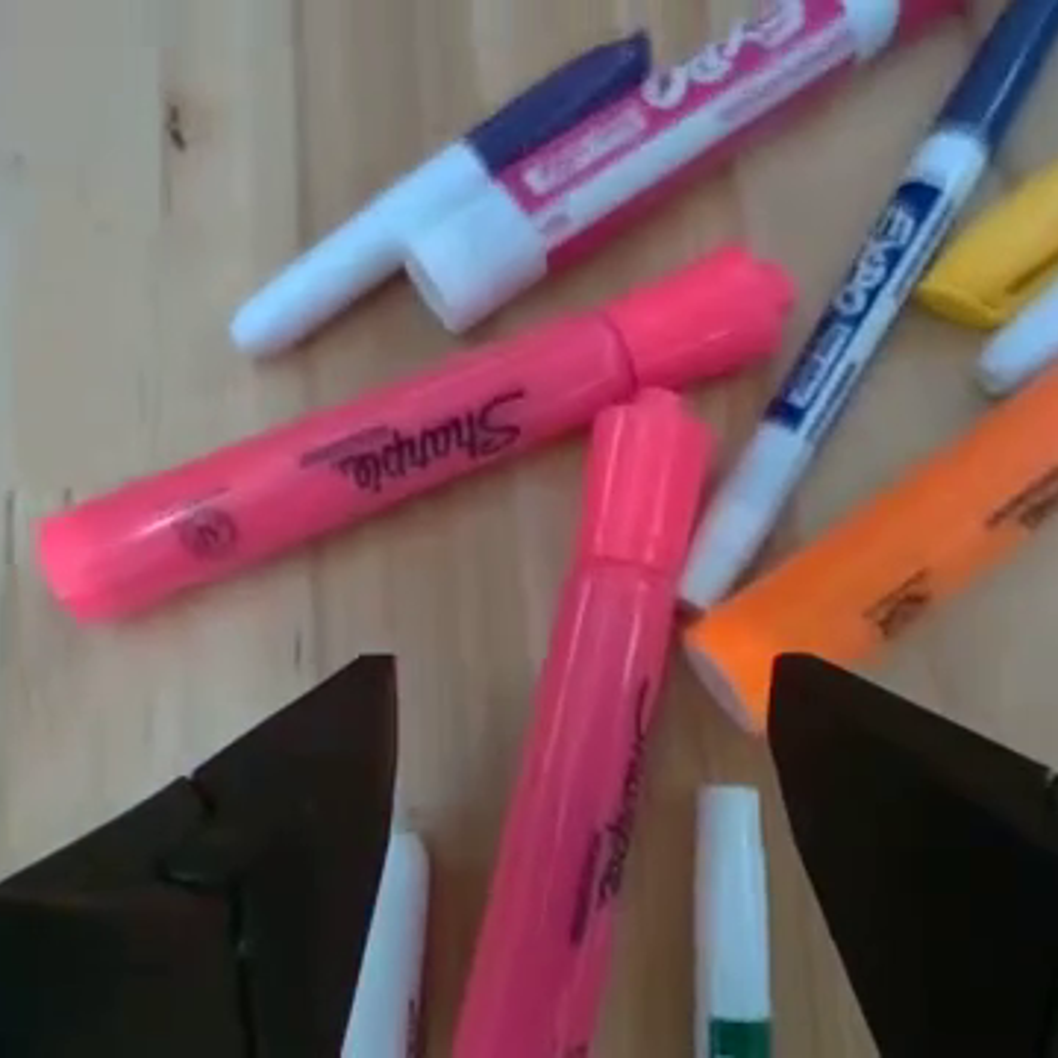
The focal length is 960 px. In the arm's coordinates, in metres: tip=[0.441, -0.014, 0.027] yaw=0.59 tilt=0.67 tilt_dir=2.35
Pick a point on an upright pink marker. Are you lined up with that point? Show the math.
Upright pink marker: pixel (586, 733)
Where the gripper would land if lowered straight down: (605, 728)
Offset right in the picture ≈ -0.003 m
Offset up in the picture ≈ -0.001 m
Picture right, in the arm's axes = (cos(yaw), sin(yaw)) = (cos(0.59), sin(0.59)) = (0.831, 0.556)
Picture up, in the arm's axes = (-sin(yaw), cos(yaw)) = (-0.556, 0.831)
Move = offset right × picture right + offset up × picture up = -0.003 × (0.831, 0.556) + (-0.001) × (-0.556, 0.831) = (-0.002, -0.002) m
Target = tip + move = (0.441, -0.014) + (-0.002, -0.002) = (0.439, -0.016) m
Distance to move = √((-0.002)² + (-0.002)²) = 0.003 m
Lined up (within 0.02 m)? 0.003 < 0.02, so yes
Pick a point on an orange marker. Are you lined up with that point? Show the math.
Orange marker: pixel (1033, 442)
Where the gripper would land if lowered straight down: (605, 728)
Offset right in the picture ≈ 0.062 m
Offset up in the picture ≈ 0.038 m
Picture right, in the arm's axes = (cos(yaw), sin(yaw)) = (cos(0.59), sin(0.59)) = (0.831, 0.556)
Picture up, in the arm's axes = (-sin(yaw), cos(yaw)) = (-0.556, 0.831)
Move = offset right × picture right + offset up × picture up = 0.062 × (0.831, 0.556) + 0.038 × (-0.556, 0.831) = (0.030, 0.066) m
Target = tip + move = (0.441, -0.014) + (0.030, 0.066) = (0.471, 0.052) m
Distance to move = √(0.030² + 0.066²) = 0.072 m
Lined up (within 0.02 m)? 0.072 ≥ 0.02, so no
